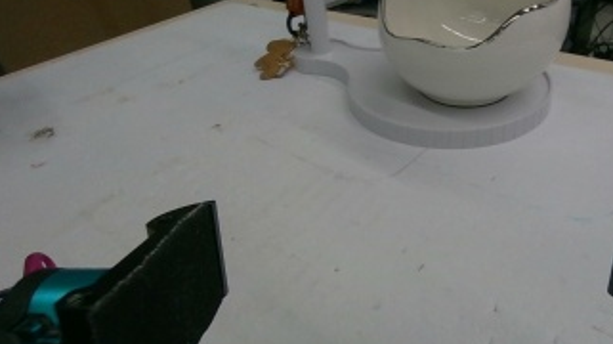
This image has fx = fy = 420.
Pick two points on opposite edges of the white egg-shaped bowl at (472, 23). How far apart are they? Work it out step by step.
Actual size: about 12.6 cm
Edge pixels: (380, 39), (564, 39)
Size in the image = 564 - 380 = 184 px
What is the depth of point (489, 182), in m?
0.266
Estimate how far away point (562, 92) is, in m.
0.348
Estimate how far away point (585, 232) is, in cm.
22.9
